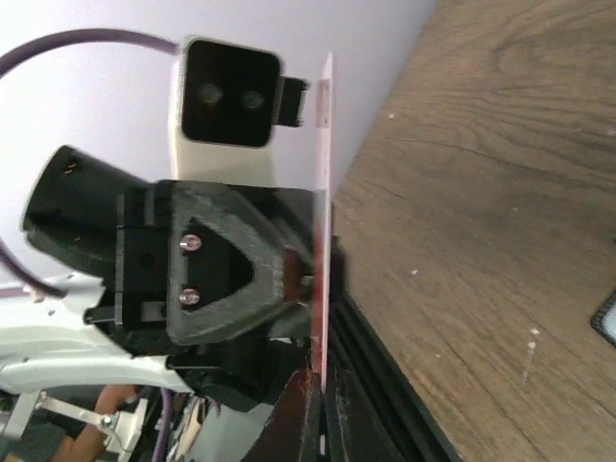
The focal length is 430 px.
**Estimate the true distance between the spot at pixel (588, 214) and the spot at pixel (564, 447). A rough figure will do. Reply in plain English.**
Measured point to point, the spot at pixel (588, 214) and the spot at pixel (564, 447) are 131 millimeters apart.

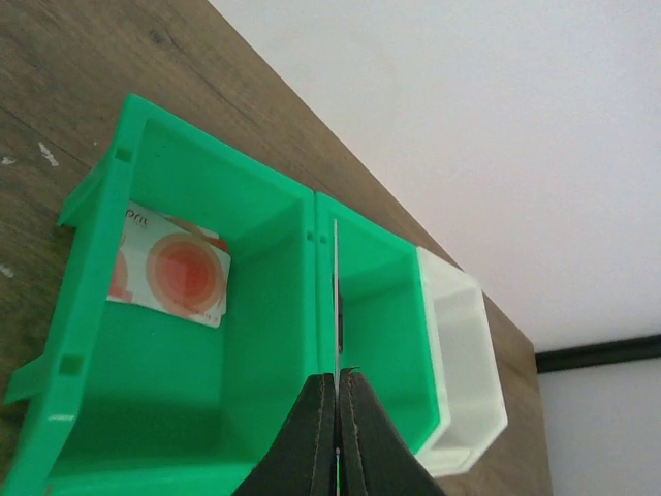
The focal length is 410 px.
**Estimate the true distance between the spot at pixel (49, 82) and the spot at pixel (391, 168). A rough figure will do. Reply in plain English.**
Measured point to point, the spot at pixel (49, 82) and the spot at pixel (391, 168) are 346 millimeters apart.

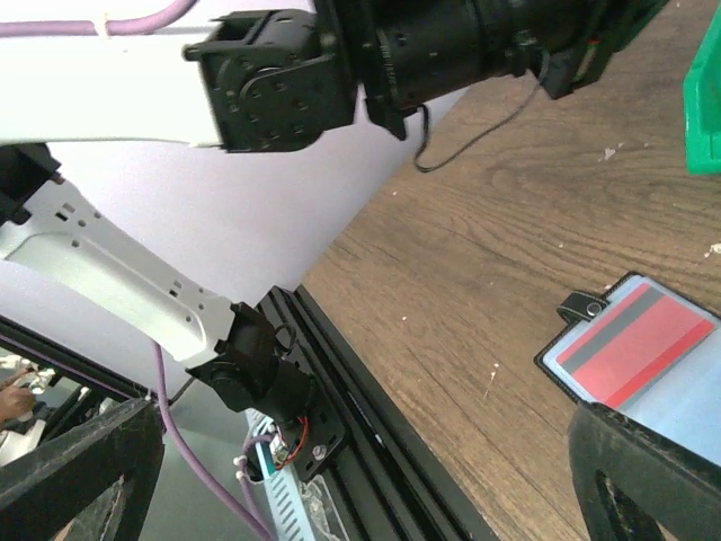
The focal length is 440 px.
**Estimate the true distance between the spot at pixel (389, 25) and the spot at pixel (124, 352). A rough figure will do. Reply in plain English.**
Measured point to point, the spot at pixel (389, 25) and the spot at pixel (124, 352) are 704 millimeters apart.

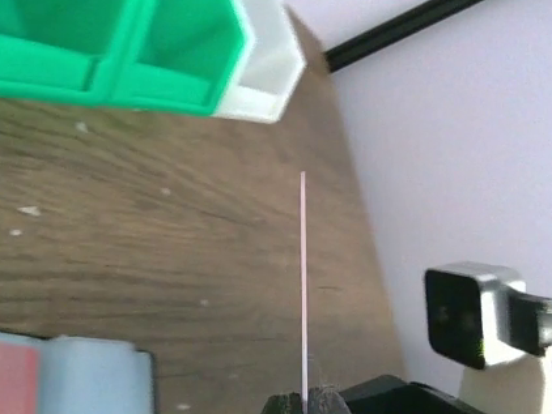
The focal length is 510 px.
**Estimate the true distance between the spot at pixel (238, 404) and the spot at pixel (506, 396). A rough figure will do. Reply in plain English.**
Measured point to point, the spot at pixel (238, 404) and the spot at pixel (506, 396) are 209 millimeters apart.

